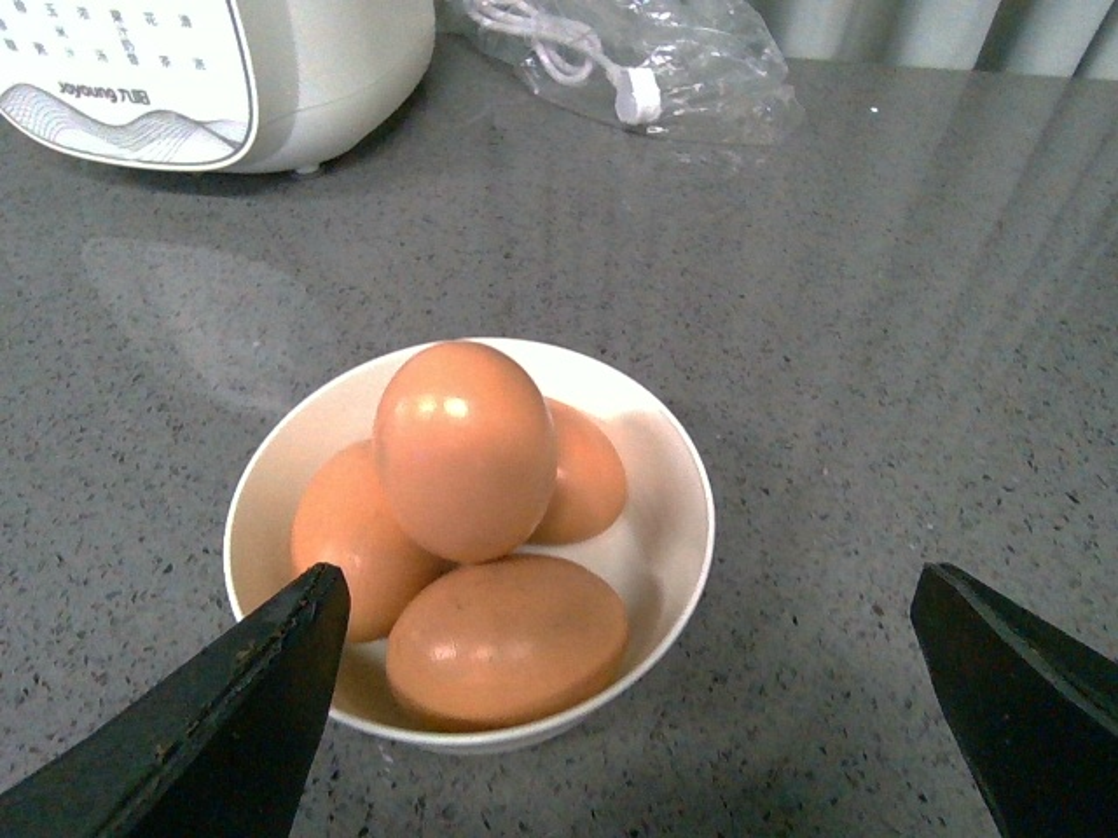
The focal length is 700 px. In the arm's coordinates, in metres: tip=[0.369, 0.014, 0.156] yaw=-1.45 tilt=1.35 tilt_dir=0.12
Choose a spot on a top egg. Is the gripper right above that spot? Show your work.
Top egg: at (465, 446)
Spot straight below the gripper: (594, 810)
Offset right in the picture ≈ -0.027 m
Offset up in the picture ≈ 0.043 m
Picture right, in the arm's axes = (cos(yaw), sin(yaw)) = (cos(-1.45), sin(-1.45)) = (0.121, -0.993)
Picture up, in the arm's axes = (-sin(yaw), cos(yaw)) = (0.993, 0.121)
Move = offset right × picture right + offset up × picture up = -0.027 × (0.121, -0.993) + 0.043 × (0.993, 0.121) = (0.039, 0.032) m
Goal = tip + move = (0.369, 0.014) + (0.039, 0.032) = (0.408, 0.046) m
Length of the move = √(0.039² + 0.032²) = 0.050 m
Lined up (within 0.02 m)? 0.050 ≥ 0.02, so no
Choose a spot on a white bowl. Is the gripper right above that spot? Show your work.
White bowl: at (671, 454)
Spot straight below the gripper: (594, 810)
Offset right in the picture ≈ 0.021 m
Offset up in the picture ≈ 0.072 m
Picture right, in the arm's axes = (cos(yaw), sin(yaw)) = (cos(-1.45), sin(-1.45)) = (0.121, -0.993)
Picture up, in the arm's axes = (-sin(yaw), cos(yaw)) = (0.993, 0.121)
Move = offset right × picture right + offset up × picture up = 0.021 × (0.121, -0.993) + 0.072 × (0.993, 0.121) = (0.074, -0.012) m
Goal = tip + move = (0.369, 0.014) + (0.074, -0.012) = (0.443, 0.002) m
Length of the move = √(0.074² + (-0.012)²) = 0.075 m
Lined up (within 0.02 m)? 0.075 ≥ 0.02, so no
